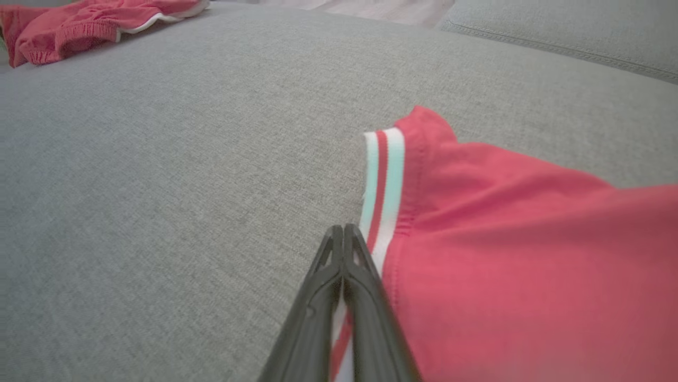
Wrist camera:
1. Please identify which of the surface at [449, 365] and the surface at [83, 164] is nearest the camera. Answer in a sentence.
From the camera's viewpoint, the closer of the surface at [449, 365] and the surface at [83, 164] is the surface at [449, 365].
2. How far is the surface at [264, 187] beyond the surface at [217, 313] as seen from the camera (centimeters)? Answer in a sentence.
Subtracting the depth of the surface at [217, 313] from that of the surface at [264, 187] gives 3.2 centimeters.
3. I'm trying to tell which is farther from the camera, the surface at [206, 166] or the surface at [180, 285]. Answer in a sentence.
Of the surface at [206, 166] and the surface at [180, 285], the more remote from the camera is the surface at [206, 166].
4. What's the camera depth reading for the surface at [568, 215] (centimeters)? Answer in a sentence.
Relative to the camera, the surface at [568, 215] sits at a depth of 10.3 centimeters.
